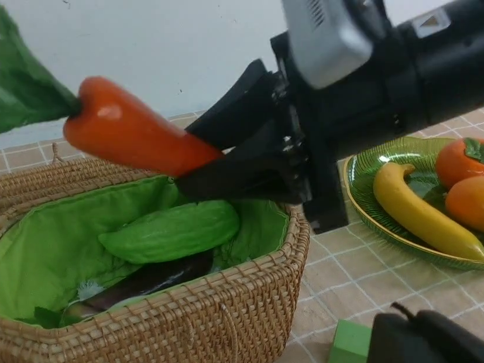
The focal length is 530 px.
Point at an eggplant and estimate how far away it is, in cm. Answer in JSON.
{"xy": [154, 277], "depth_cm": 47.2}
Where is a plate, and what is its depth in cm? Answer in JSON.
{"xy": [415, 151], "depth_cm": 69.2}
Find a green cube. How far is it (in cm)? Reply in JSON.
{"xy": [347, 359], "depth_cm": 45.5}
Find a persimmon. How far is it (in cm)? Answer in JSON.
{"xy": [472, 157], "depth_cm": 62.7}
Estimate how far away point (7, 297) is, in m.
0.417
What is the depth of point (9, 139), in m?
0.739
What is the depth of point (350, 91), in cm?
26.4
